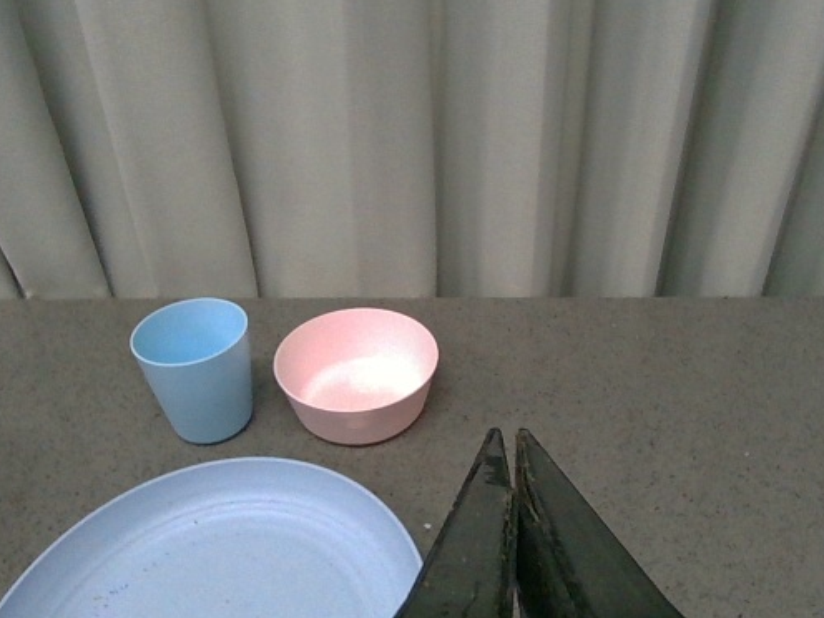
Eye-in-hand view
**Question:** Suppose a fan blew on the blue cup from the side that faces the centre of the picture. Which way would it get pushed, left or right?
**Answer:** left

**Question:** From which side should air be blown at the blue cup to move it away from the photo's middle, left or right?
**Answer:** right

